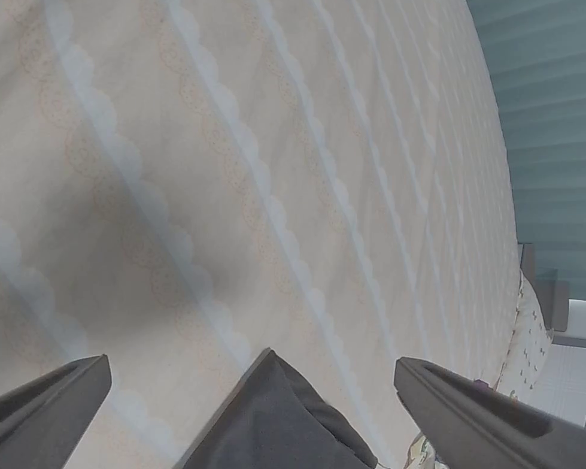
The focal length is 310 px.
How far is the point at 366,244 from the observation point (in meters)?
0.31

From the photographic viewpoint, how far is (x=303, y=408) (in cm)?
23.4

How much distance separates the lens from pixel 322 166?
0.846 feet

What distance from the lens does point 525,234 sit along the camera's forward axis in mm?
1517

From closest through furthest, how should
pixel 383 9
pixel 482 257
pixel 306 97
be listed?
pixel 306 97 → pixel 383 9 → pixel 482 257

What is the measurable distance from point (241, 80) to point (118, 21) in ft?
0.29

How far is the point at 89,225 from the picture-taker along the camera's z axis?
0.441 feet

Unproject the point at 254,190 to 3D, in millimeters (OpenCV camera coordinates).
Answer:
(-26, -30, 208)

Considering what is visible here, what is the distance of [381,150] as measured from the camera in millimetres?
327

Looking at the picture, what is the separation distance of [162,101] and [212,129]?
0.119 ft

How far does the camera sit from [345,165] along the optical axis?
0.924 feet

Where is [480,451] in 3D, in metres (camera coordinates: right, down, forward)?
(0.044, 0.049, 0.058)

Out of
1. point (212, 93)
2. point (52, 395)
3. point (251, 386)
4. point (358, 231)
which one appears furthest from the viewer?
point (358, 231)

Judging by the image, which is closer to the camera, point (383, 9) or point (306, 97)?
point (306, 97)

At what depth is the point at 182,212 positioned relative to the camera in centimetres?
17.2

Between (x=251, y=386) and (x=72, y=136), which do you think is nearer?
(x=72, y=136)

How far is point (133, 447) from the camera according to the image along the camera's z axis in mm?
151

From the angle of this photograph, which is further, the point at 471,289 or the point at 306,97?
the point at 471,289

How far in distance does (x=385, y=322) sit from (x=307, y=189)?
19.6cm

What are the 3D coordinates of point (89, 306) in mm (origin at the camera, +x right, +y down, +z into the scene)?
(-102, 39, 135)

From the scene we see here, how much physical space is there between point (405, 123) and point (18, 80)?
1.281 ft

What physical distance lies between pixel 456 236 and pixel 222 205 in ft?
1.55

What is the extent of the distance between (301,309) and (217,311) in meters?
0.08
